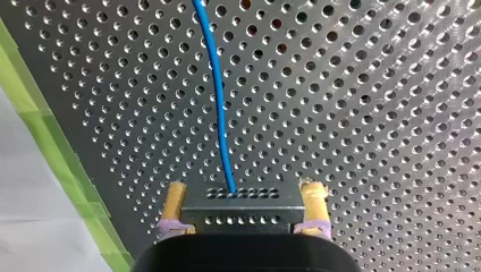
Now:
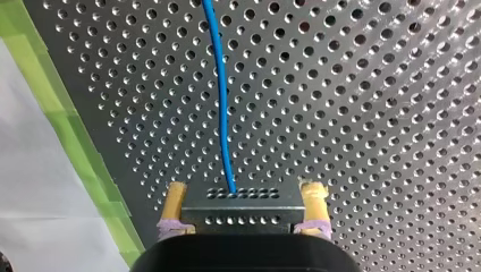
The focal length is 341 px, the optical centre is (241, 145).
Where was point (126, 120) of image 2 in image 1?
[101, 119]
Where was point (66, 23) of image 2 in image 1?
[35, 20]
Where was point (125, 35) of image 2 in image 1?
[96, 33]
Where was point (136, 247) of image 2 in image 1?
[117, 248]
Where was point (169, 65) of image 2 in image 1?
[143, 63]
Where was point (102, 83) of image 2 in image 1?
[76, 82]
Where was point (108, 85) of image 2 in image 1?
[81, 84]
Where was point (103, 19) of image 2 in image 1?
[74, 17]
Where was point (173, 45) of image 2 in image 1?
[145, 43]
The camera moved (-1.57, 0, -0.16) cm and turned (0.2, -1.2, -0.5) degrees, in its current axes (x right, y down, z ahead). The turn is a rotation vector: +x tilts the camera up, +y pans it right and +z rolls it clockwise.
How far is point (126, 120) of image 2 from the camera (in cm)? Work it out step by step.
In image 1: (101, 119)
Lens distortion: small
Corrected for the turn = (101, 119) rotated by (-0.2, 1.2, 0.5) degrees = (110, 119)
Disparity in x = 110 - 126 = -16 px
Pixels from centre = 110 - 241 = -131 px
Depth = (focal length × move right - pixels from centre × move ahead) / disparity = (341 × (-1.57) - (-131) × (-0.16)) / (-16) = (-535.37 - 20.96) / (-16) = -556.33 / (-16) = 34.8 cm
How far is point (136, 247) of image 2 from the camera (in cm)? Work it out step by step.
In image 1: (117, 248)
Lens distortion: small
Corrected for the turn = (117, 248) rotated by (-0.2, 1.2, 0.5) degrees = (124, 247)
Disparity in x = 124 - 136 = -12 px
Pixels from centre = 124 - 241 = -117 px
Depth = (focal length × move right - pixels from centre × move ahead) / disparity = (341 × (-1.57) - (-117) × (-0.16)) / (-12) = (-535.37 - 18.72) / (-12) = -554.09 / (-12) = 46.2 cm
